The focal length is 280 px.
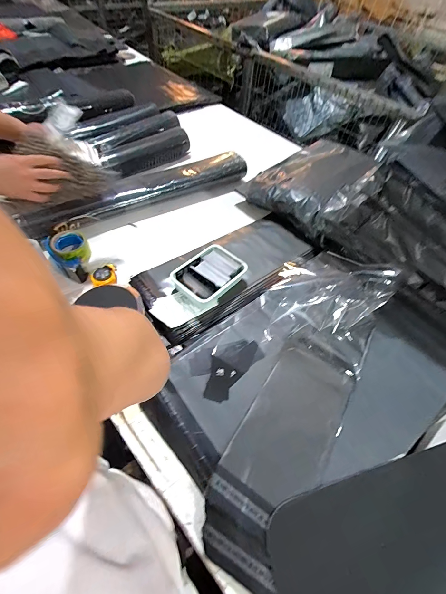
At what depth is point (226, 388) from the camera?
1.868 ft

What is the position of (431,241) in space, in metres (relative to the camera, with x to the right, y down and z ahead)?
(0.444, -0.118, 0.604)

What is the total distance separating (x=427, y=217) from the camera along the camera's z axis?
1.910 ft

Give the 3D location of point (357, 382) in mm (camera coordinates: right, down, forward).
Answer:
(279, 177, 590)

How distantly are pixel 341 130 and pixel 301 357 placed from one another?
54.05 inches

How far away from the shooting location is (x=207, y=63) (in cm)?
168.2

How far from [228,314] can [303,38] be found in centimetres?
201.5

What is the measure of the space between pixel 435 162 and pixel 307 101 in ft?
3.982

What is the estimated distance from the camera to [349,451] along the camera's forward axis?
1.673 ft

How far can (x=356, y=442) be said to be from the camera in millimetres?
519

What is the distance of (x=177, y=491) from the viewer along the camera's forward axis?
487 mm

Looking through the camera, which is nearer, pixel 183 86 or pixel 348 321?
pixel 348 321

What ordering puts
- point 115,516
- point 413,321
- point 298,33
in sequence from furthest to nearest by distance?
point 298,33 → point 413,321 → point 115,516

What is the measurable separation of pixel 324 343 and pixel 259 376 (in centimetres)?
16.4

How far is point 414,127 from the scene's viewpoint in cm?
56.8

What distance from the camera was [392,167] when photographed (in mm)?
586

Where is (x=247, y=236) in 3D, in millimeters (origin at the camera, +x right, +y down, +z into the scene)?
(73, -181, 849)

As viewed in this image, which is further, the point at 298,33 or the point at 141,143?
the point at 298,33

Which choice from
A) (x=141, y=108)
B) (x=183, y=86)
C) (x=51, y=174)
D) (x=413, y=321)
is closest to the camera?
(x=51, y=174)

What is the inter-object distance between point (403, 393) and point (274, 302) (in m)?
0.324

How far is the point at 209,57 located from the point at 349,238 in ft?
5.350

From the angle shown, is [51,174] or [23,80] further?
[23,80]

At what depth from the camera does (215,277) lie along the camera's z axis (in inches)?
27.93
